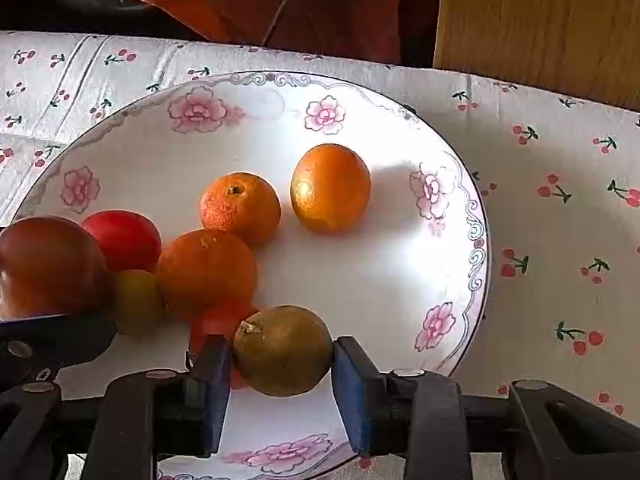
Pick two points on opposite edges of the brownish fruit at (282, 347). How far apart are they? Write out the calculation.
True span ≈ 2.4 cm
Edge pixels: (282, 305), (282, 397)
Span in the image = 397 − 305 = 92 px
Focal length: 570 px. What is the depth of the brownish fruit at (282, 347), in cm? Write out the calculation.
Depth = focal length × true span / span in the image = 570 × 2.4 / 92 = 14.9 cm
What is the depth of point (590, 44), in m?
0.239
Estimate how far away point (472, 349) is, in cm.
19.3
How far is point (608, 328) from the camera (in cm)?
18.8
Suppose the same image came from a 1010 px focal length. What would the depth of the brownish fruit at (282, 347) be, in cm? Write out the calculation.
Depth = focal length × true span / span in the image = 1010 × 2.4 / 92 = 26.3 cm
